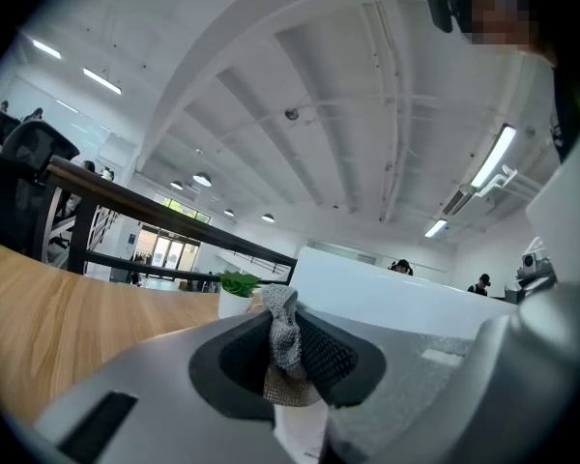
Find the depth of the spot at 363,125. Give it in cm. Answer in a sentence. The camera sees the spot at 363,125 at a depth of 226.8 cm.
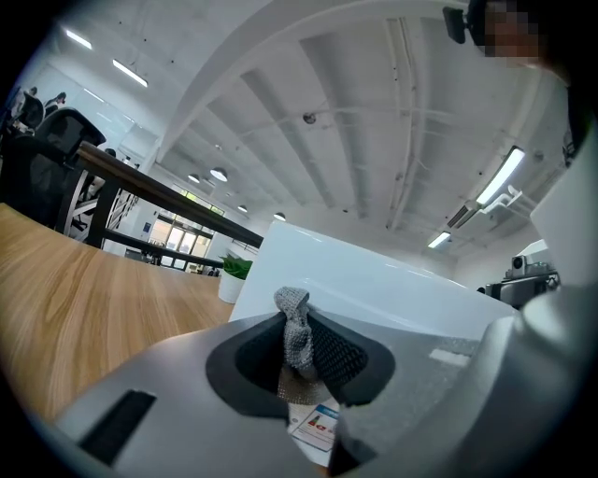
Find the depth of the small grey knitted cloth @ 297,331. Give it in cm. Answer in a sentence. The camera sees the small grey knitted cloth @ 297,331 at a depth of 8.4 cm.
